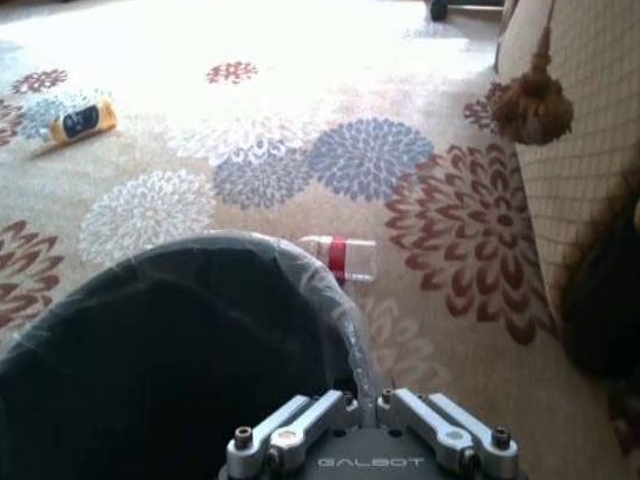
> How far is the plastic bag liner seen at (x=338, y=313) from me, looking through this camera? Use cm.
From where the picture was taken, the plastic bag liner seen at (x=338, y=313) is about 19.6 cm away.
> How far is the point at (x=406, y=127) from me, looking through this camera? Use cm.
From where the picture was taken, the point at (x=406, y=127) is about 120.0 cm away.
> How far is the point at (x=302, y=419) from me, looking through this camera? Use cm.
From where the picture was taken, the point at (x=302, y=419) is about 13.9 cm away.
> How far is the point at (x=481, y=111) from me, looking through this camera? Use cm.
From where the picture was taken, the point at (x=481, y=111) is about 122.7 cm away.
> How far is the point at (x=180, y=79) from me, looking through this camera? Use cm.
From where the picture was taken, the point at (x=180, y=79) is about 158.2 cm away.
